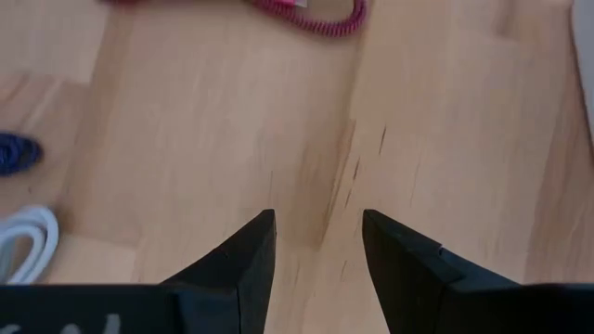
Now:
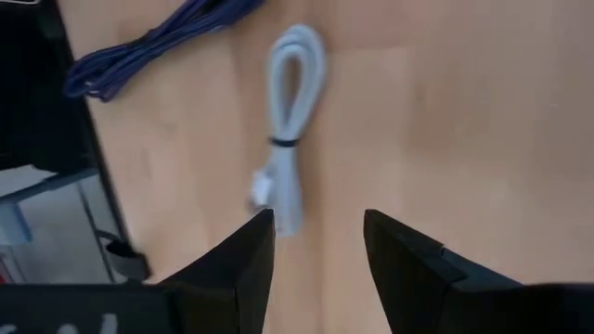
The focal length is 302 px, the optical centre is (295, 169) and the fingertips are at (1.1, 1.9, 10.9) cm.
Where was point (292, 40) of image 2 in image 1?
[28, 220]
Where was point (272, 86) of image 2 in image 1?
out of view
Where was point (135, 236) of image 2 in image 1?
out of view
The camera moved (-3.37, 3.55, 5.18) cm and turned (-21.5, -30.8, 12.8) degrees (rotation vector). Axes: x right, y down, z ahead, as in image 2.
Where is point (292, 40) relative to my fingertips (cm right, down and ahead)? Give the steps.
Match in image 1: (28, 220)
Lens distortion: small
Corrected for the turn = (28, 220) rotated by (21.5, 30.8, -12.8) degrees = (241, 134)
Shift in y = 134 − 40 = 94 px
Pixels from centre = 134 − 169 = -35 px
Depth = (focal length × move down − pixels from centre × move ahead) / shift = (302 × 3.55 − (-35) × 5.18) / 94 = (1072.1 − (-181.3)) / 94 = 1253.4 / 94 = 13.3 cm
Right of the camera = (x − centre x) × depth / focal length = (292 − 295) × 13.3 / 302 = -0.1 cm
Down from the camera = (y − centre y) × depth / focal length = (40 − 169) × 13.3 / 302 = -5.7 cm
From the fingertips = (right, down, depth) − fingertips = (-0.1, -5.7, 13.3) − (1.1, 1.9, 10.9) = (-1.2, -7.6, 2.4) cm
Would closing now pinch that exact spot? no
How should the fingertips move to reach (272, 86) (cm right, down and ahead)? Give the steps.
Match in image 1: out of view, so can't triangulate
Estimated depth ≈ 15.2 cm
Right of the camera = (x − centre x) × depth / focal length = (272 − 295) × 15.2 / 302 = -1.2 cm
Down from the camera = (y − centre y) × depth / focal length = (86 − 169) × 15.2 / 302 = -4.2 cm
From the fingertips = (right, down, depth) − fingertips = (-1.2, -4.2, 15.2) − (1.1, 1.9, 10.9) = (-2.3, -6.1, 4.3) cm
Would closing now pinch that exact spot? no
